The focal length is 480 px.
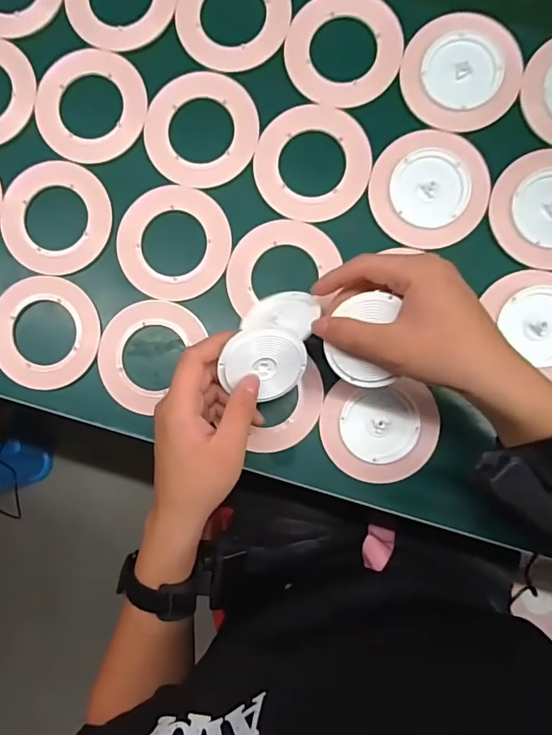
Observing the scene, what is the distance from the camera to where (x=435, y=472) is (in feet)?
1.384

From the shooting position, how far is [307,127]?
456 millimetres

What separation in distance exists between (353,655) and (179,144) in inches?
17.30

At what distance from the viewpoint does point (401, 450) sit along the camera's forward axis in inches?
16.74

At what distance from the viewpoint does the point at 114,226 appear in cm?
44.2

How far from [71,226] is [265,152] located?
0.188 metres

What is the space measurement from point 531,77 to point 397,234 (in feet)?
0.570

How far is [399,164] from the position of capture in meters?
0.455

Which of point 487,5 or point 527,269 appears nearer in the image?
point 527,269

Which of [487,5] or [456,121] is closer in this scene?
[456,121]

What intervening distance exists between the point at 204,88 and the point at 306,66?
0.092 metres

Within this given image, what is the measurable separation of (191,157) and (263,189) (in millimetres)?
71

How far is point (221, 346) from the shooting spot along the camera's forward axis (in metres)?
0.356

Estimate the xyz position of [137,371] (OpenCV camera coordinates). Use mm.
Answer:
(-126, 5, 425)

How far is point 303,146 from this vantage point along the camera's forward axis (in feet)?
1.493

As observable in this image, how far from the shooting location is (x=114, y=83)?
0.456 metres

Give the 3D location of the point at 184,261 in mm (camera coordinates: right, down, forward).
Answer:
(-84, -93, 441)

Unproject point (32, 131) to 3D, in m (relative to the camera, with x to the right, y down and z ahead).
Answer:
(-0.226, -0.214, 0.449)

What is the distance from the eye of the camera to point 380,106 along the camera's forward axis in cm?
46.3

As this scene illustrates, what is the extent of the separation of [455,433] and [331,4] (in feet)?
1.280
